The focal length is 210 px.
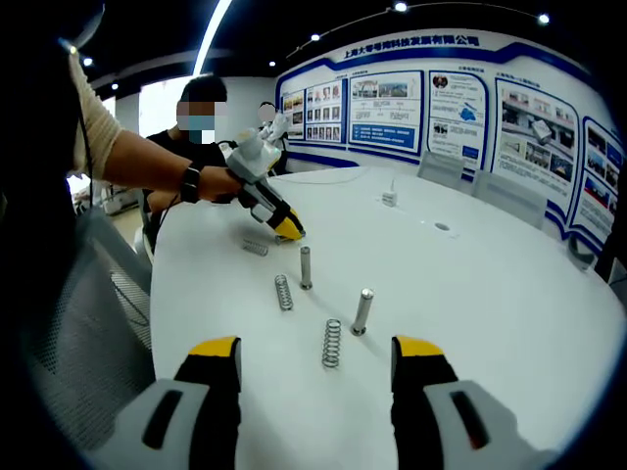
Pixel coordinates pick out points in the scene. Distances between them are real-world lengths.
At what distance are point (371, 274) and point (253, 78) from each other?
5.028 metres

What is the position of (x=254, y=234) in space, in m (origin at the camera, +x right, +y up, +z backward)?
(-0.124, 0.015, -0.391)

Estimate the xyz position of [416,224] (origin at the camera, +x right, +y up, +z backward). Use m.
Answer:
(0.236, 0.041, -0.450)

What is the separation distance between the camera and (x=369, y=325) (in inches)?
8.29

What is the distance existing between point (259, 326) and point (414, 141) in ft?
7.760

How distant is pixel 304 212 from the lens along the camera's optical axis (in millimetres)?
491

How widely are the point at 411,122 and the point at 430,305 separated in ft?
7.541

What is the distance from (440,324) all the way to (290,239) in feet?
0.924

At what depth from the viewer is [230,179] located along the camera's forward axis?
0.964ft

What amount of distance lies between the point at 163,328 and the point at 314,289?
20.5 centimetres

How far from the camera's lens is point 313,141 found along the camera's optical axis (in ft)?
11.042

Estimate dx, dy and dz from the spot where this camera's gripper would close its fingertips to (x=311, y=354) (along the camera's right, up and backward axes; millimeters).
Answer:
(-10, -48, -54)

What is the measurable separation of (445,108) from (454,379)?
230.3 cm

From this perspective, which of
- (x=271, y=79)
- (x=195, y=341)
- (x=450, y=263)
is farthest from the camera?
(x=271, y=79)

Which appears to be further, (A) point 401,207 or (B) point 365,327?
(A) point 401,207

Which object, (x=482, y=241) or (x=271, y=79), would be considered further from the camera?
(x=271, y=79)

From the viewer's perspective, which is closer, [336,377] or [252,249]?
[336,377]

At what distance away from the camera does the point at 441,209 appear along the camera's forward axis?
0.567 meters

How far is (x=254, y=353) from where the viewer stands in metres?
0.176

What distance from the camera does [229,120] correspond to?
138.94 inches

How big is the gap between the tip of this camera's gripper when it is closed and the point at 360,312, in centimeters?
7.2

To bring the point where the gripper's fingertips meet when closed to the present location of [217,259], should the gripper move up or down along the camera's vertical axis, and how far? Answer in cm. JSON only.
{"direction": "up", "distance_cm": 3.2}

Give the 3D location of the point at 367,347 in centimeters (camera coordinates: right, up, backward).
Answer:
(5.1, -10.7, -18.6)

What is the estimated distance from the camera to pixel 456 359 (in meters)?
0.157

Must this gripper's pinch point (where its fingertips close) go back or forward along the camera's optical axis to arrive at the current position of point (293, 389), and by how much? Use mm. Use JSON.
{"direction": "forward", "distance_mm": 20}

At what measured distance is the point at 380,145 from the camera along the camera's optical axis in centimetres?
230.1

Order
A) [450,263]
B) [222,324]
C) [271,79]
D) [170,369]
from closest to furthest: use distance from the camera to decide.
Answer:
[170,369] → [222,324] → [450,263] → [271,79]
